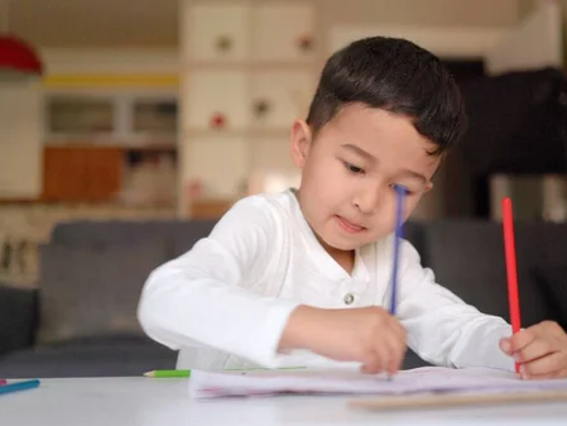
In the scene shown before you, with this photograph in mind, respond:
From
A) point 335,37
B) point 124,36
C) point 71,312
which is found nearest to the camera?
point 71,312

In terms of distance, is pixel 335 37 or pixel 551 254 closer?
pixel 551 254

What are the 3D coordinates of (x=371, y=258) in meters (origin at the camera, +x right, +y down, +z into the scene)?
(0.11, 0.06, 1.01)

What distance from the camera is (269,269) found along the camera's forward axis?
0.95 m

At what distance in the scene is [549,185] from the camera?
384 centimetres

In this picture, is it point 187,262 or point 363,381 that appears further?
point 187,262

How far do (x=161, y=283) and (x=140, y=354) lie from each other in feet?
4.33

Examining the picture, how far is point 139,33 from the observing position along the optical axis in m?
5.78

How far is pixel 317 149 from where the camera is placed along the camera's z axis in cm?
91

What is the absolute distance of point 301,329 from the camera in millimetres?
556

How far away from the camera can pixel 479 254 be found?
225 centimetres

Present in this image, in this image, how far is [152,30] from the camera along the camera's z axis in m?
5.74

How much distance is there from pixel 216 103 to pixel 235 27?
1.50 ft

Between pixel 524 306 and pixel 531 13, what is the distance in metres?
2.74

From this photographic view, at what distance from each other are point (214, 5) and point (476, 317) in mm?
4157

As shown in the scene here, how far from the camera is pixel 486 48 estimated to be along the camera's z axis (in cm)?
446

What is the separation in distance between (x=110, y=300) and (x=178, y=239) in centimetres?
28

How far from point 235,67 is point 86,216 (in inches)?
86.5

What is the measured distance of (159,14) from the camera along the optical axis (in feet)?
17.8

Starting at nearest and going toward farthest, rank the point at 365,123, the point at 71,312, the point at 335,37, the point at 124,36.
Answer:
the point at 365,123, the point at 71,312, the point at 335,37, the point at 124,36

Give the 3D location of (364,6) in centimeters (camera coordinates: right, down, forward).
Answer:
(45, -115, 453)

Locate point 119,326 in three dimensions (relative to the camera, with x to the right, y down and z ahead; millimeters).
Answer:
(-442, 306, 2200)

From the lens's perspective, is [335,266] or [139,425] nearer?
[139,425]
